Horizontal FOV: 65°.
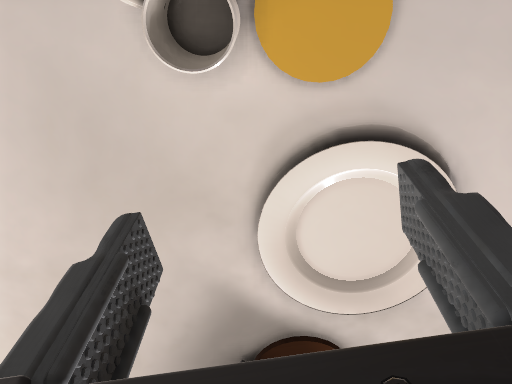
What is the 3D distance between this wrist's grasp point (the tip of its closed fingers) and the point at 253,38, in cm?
36.6

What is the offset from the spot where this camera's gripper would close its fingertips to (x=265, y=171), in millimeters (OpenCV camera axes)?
(7, -38, 387)

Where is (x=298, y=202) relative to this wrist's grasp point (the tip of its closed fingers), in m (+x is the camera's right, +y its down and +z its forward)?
(0.051, 0.004, 0.391)

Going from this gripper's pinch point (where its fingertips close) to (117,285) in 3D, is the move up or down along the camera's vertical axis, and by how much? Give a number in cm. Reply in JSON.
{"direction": "down", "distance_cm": 1.8}

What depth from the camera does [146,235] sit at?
0.15 metres

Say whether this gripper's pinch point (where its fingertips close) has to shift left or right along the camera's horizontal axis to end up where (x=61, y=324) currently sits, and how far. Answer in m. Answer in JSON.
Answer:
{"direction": "left", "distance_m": 0.054}

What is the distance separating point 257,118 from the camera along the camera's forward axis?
509 millimetres

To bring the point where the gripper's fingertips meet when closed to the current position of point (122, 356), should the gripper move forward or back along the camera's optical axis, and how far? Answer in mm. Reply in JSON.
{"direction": "back", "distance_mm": 35}

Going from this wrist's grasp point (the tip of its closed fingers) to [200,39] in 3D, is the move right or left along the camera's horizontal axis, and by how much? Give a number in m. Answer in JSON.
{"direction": "left", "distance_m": 0.069}

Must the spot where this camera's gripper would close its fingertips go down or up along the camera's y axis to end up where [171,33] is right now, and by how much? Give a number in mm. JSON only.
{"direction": "up", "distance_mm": 191}

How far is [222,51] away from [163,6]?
76mm

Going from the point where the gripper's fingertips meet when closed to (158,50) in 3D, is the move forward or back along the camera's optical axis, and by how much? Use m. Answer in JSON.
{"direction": "forward", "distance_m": 0.241}

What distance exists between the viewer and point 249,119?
0.51 metres

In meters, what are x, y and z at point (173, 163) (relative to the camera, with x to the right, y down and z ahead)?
(-0.110, -0.038, 0.537)

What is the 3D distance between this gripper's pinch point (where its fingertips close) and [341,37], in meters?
0.37

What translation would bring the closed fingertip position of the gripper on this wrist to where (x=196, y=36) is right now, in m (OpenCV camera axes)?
(-0.074, -0.188, 0.309)

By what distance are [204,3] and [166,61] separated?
0.10 m

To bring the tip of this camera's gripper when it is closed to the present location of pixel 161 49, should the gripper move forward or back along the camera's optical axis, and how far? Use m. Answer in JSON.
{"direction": "forward", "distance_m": 0.251}

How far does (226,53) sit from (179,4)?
111 millimetres

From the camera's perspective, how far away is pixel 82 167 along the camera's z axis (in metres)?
0.54
